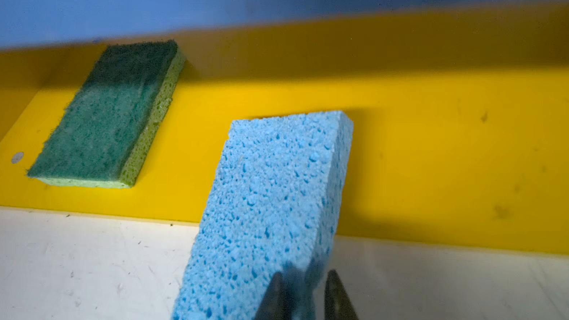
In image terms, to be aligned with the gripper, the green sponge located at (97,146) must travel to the right.
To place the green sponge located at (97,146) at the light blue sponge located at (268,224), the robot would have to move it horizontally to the right in the image.
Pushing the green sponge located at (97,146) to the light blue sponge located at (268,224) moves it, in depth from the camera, closer
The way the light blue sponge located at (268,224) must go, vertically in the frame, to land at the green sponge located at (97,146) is up.
